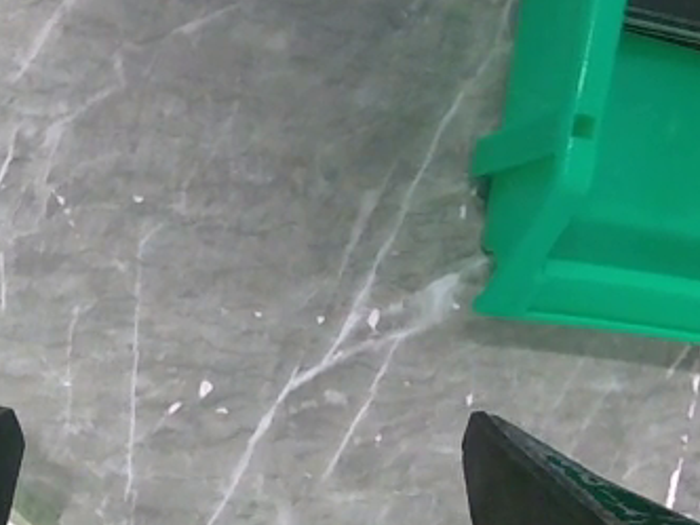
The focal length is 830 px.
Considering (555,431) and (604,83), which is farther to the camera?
(555,431)

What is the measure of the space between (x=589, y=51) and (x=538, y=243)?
57 millimetres

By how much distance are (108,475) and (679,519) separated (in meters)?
0.227

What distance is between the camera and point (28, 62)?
11.14 inches

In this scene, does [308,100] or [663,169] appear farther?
[663,169]

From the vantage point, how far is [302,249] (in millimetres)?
304

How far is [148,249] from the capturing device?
11.45 inches

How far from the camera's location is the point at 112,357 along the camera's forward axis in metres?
0.287

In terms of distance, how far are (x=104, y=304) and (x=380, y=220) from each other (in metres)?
0.105

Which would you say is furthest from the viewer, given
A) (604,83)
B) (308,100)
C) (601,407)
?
(601,407)

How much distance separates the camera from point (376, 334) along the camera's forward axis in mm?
309

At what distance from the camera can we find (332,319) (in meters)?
0.306

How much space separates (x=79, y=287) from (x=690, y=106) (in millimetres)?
245

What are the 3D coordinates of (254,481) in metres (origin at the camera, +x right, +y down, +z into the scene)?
(-0.035, 0.081, 0.297)

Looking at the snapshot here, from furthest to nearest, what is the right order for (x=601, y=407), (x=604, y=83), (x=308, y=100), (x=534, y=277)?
(x=601, y=407) > (x=308, y=100) > (x=534, y=277) > (x=604, y=83)

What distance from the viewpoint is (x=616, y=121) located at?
334 millimetres

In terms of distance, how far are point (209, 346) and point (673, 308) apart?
162 mm

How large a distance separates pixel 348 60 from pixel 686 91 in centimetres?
13.5

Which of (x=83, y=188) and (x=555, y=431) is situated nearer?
(x=83, y=188)

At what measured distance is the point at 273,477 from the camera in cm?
29.9

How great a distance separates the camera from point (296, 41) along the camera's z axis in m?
0.305

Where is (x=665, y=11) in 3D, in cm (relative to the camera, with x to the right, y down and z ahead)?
(11.4, -9.0, 31.9)

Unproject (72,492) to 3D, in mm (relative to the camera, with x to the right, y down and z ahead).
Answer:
(-99, 82, 282)
